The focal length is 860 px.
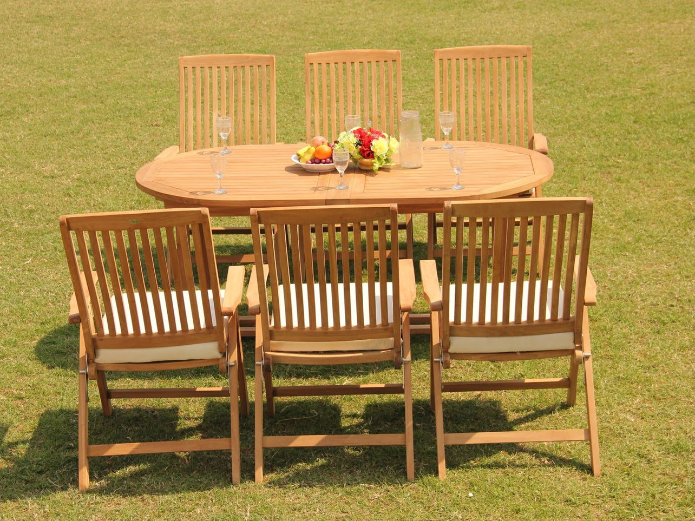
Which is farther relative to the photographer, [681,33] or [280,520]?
[681,33]

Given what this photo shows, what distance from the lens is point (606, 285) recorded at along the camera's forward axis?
5.53 m

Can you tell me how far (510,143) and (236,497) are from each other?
12.3ft

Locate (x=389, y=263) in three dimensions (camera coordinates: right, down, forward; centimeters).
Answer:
(30, 2, 618)

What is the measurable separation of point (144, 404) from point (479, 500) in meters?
1.83

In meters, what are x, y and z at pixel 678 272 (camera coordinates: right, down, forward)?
(2.17, 0.08, 5.67)

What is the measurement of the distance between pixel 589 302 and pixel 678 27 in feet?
33.0

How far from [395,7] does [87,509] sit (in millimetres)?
11777

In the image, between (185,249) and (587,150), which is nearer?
(185,249)

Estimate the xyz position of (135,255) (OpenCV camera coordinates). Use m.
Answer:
(-0.85, -0.02, 3.47)

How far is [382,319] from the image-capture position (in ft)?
12.1

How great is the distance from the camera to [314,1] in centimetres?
1473

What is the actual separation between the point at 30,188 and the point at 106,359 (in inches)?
176

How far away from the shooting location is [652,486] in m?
3.67

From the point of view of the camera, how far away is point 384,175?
4911mm

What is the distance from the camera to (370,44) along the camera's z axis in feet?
40.0

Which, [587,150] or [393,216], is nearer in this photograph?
[393,216]

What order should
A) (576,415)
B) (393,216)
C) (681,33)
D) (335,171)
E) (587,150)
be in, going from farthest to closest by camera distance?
(681,33) → (587,150) → (335,171) → (576,415) → (393,216)

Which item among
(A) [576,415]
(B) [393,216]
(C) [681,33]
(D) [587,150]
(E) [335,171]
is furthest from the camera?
(C) [681,33]

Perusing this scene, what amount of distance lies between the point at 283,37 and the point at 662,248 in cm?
811

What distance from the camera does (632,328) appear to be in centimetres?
501

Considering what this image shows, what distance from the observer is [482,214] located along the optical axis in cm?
337

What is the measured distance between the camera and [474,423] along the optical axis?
4.25 m
